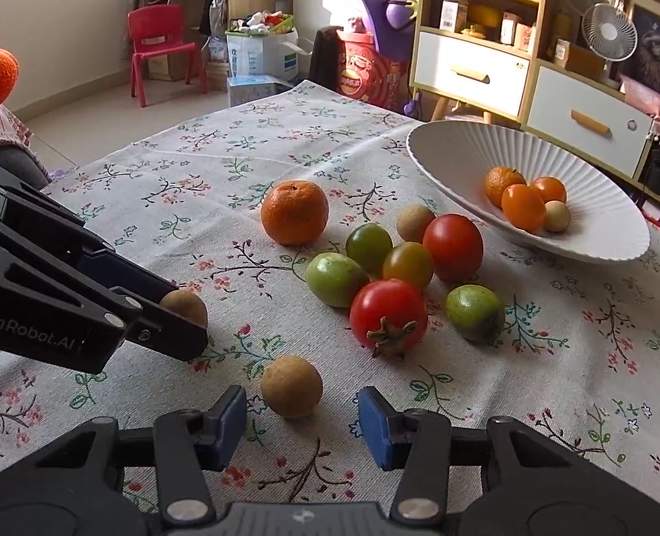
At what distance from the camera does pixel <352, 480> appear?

~0.132 m.

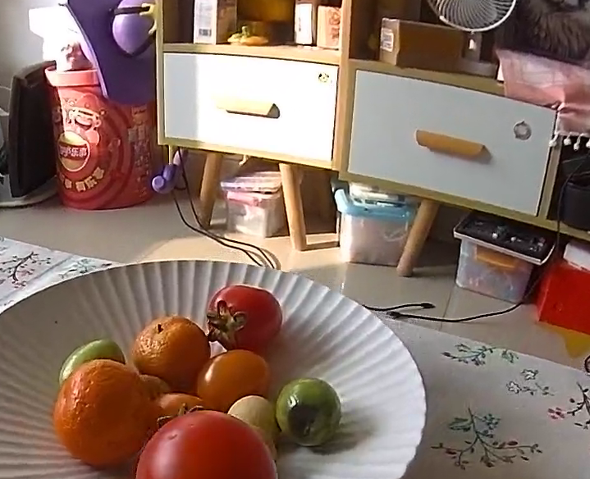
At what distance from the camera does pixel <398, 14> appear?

~1.120 m.

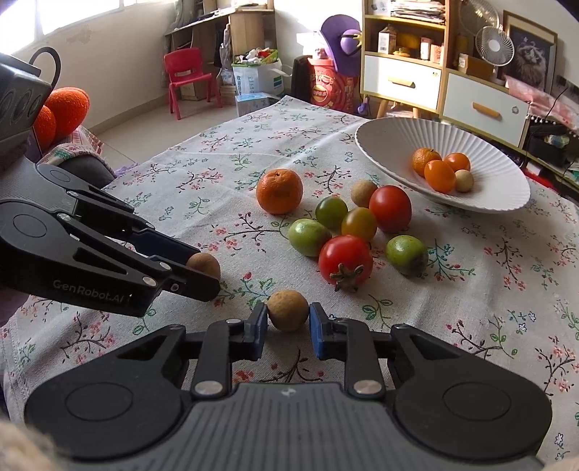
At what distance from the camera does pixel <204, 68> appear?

~1.663 m.

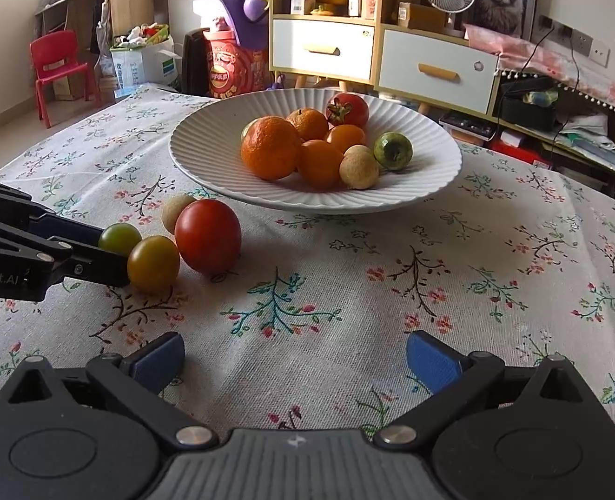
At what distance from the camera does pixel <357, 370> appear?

~0.139 m.

